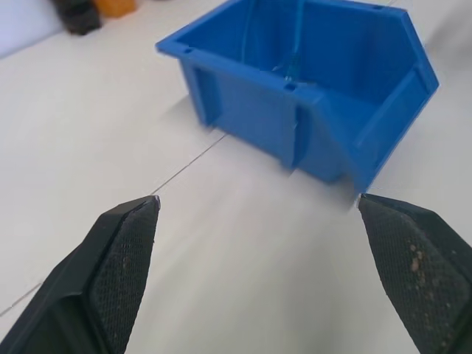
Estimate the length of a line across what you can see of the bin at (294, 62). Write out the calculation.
Real size ≈ 18.7 cm
Edges: (204, 15), (411, 123)
Size in pixels = √((411 − 204)² + (123 − 15)²) = 233 px
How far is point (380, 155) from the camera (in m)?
0.195
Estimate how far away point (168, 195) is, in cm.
24.8
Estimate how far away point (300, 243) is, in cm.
20.1
